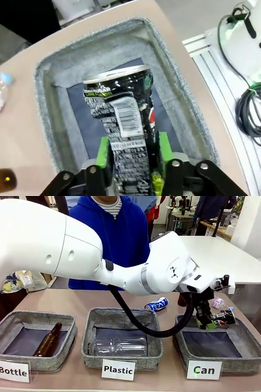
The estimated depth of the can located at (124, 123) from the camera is 11.5 cm.
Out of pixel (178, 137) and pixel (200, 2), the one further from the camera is pixel (200, 2).
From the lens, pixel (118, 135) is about 11.7 cm away.
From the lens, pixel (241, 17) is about 43.5 cm away.
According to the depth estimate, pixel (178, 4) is 145.9 cm from the camera.
